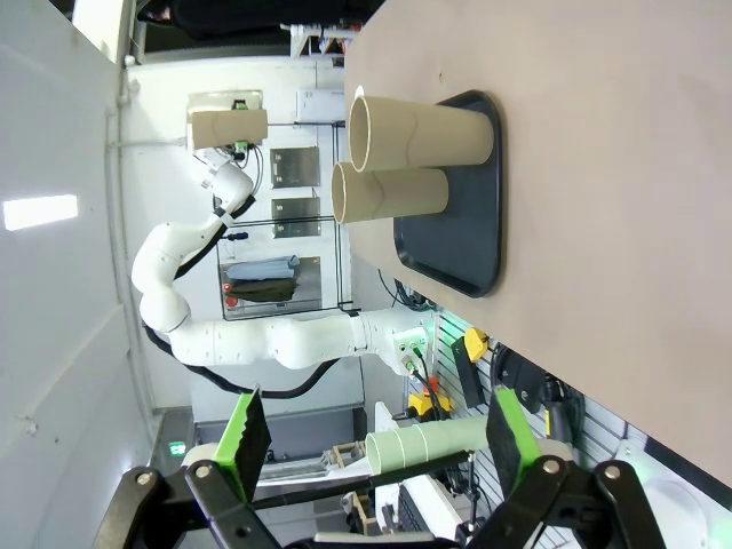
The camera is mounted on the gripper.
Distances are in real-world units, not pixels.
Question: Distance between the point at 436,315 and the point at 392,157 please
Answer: 60.6 centimetres.

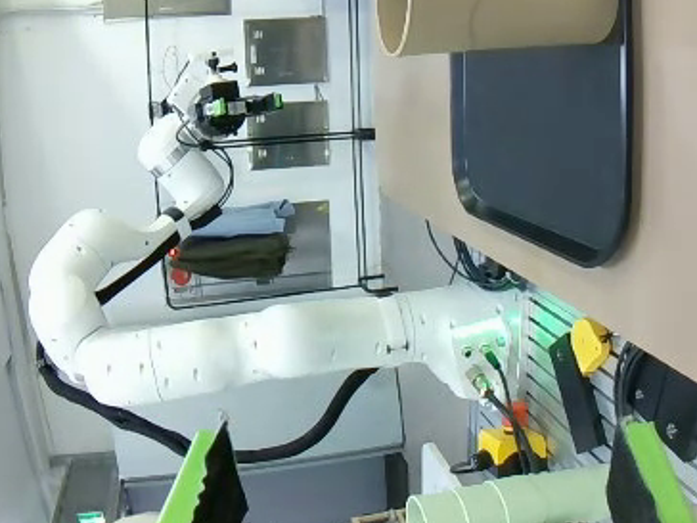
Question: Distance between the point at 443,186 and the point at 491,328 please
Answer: 25.4 centimetres.

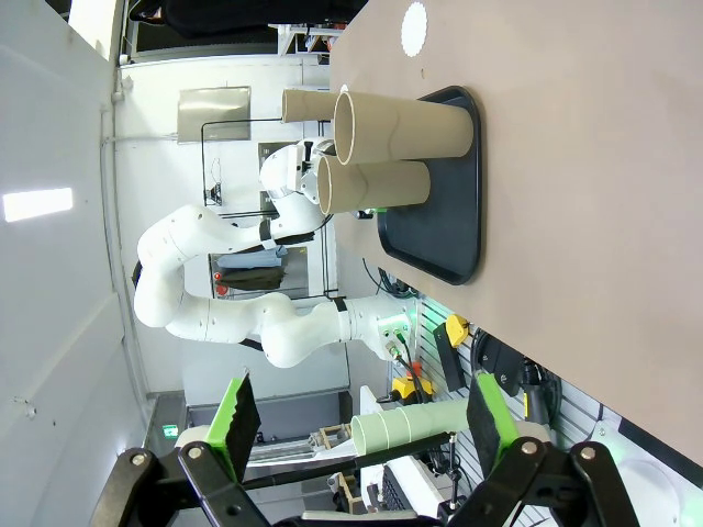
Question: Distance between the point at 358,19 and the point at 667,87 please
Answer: 77.0 centimetres.

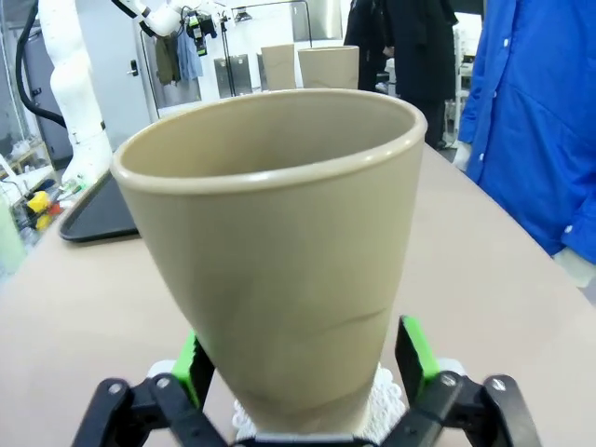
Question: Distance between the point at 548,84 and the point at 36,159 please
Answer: 375.5 centimetres.

